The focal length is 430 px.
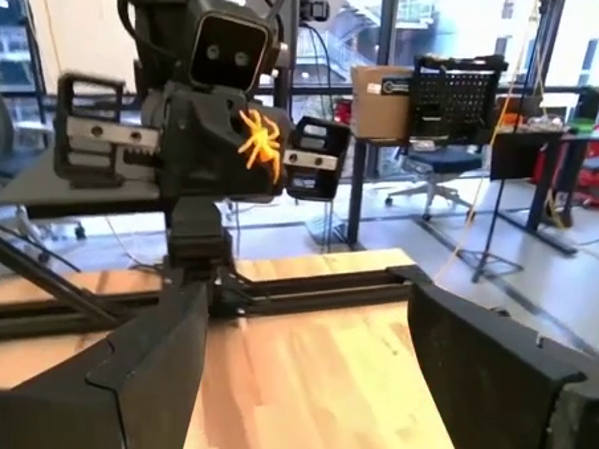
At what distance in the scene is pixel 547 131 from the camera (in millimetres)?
2568

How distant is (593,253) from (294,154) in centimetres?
332.5

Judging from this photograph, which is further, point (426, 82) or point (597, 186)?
point (597, 186)

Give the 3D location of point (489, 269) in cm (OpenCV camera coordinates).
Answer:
(115.6, 27.6, 269.3)

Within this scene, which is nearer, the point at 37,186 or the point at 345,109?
the point at 37,186

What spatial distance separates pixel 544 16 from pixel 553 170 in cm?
171.4

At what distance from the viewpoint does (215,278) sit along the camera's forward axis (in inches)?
24.78

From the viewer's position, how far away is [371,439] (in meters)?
0.458

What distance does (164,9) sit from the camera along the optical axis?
29.2 cm

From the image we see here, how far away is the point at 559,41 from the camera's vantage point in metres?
4.057

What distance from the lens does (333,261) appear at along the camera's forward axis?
0.809 m

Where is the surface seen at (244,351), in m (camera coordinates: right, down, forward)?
(-0.075, 0.172, 0.576)

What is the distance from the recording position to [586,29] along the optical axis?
4.075m

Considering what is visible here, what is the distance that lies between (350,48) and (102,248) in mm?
2437

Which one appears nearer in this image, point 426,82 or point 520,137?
point 426,82

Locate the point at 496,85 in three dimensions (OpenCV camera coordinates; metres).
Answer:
(1.013, -0.721, 2.280)

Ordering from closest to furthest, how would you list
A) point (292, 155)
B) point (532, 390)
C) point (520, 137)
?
point (532, 390) < point (292, 155) < point (520, 137)

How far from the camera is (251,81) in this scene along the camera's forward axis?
27.9 cm

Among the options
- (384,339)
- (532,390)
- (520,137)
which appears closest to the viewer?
(532,390)

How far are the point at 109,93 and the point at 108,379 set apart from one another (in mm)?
219

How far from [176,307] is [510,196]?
4.178 m

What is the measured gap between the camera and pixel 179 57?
0.953 feet

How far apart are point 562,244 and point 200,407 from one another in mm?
3172
